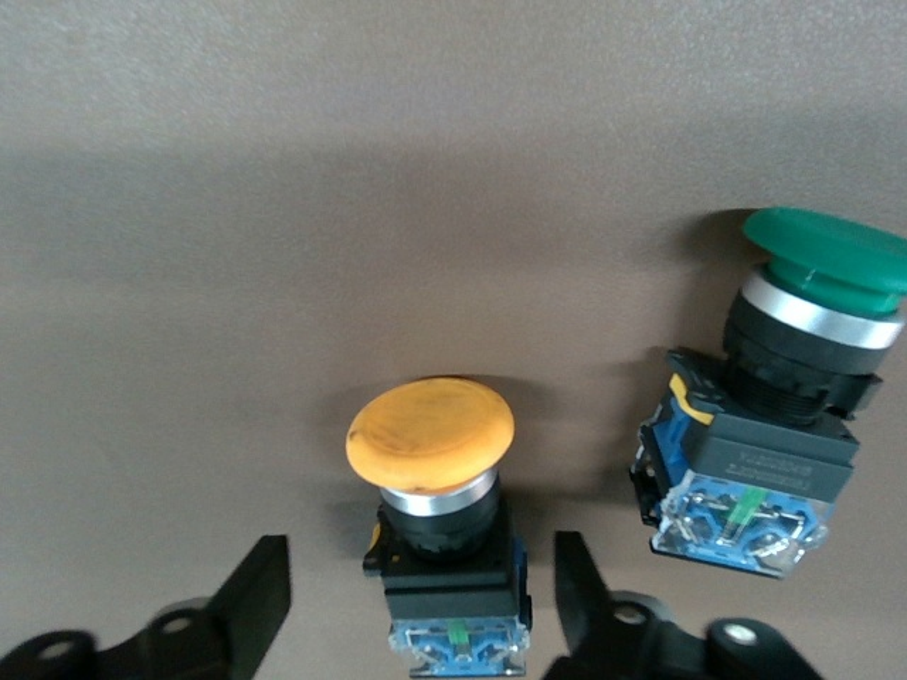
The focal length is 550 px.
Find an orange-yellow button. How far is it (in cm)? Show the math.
Location: (432, 432)
Edge pixels: (347, 434), (513, 434)
Apparent span = 513 - 347 = 166 px
Physical span: about 3.7 cm
Distance from the camera = focal length * physical span / apparent span = 550 * 3.7 / 166 = 12.3 cm
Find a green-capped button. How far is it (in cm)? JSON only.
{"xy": [845, 265], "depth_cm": 9.6}
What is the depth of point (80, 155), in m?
0.123
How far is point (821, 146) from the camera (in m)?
0.114
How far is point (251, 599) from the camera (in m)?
0.128
